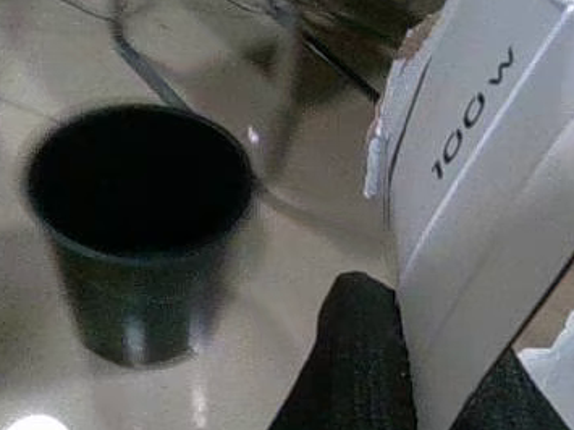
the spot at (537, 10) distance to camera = 71 millimetres
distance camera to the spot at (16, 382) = 828 millimetres
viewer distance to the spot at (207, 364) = 870 millimetres
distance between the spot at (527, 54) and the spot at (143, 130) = 792 millimetres
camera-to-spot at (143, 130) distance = 830 millimetres
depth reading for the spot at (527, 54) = 69 millimetres
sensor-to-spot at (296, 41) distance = 867 millimetres
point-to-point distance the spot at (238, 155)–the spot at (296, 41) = 189 millimetres
